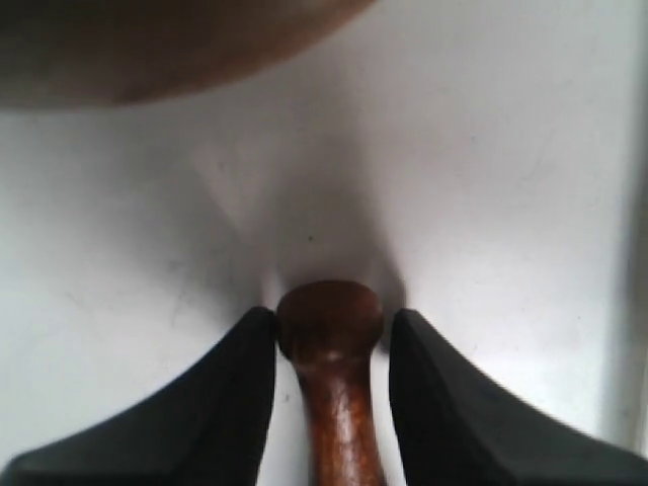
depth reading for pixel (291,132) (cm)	11.4
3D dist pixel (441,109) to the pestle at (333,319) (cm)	5.3
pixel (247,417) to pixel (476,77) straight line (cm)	8.4
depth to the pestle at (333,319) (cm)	11.0
